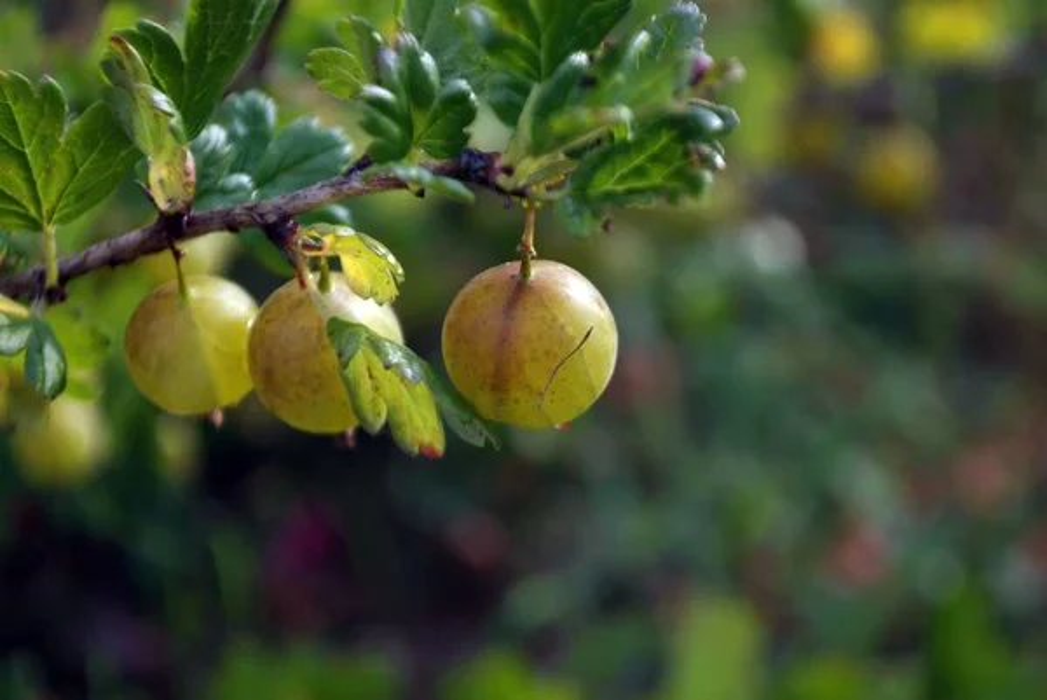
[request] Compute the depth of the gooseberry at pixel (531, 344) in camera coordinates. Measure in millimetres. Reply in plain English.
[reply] The gooseberry at pixel (531, 344) appears at a camera distance of 179 millimetres.
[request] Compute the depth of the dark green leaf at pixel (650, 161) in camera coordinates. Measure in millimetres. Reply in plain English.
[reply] The dark green leaf at pixel (650, 161) appears at a camera distance of 170 millimetres.
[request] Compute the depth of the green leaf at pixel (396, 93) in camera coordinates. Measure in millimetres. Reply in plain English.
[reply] The green leaf at pixel (396, 93) appears at a camera distance of 175 millimetres.
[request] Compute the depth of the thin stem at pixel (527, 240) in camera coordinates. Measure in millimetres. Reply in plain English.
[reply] The thin stem at pixel (527, 240) appears at a camera distance of 178 millimetres.
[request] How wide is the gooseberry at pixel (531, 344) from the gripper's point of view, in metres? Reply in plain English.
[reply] A grasp on the gooseberry at pixel (531, 344) requires a jaw opening of about 0.016 metres.
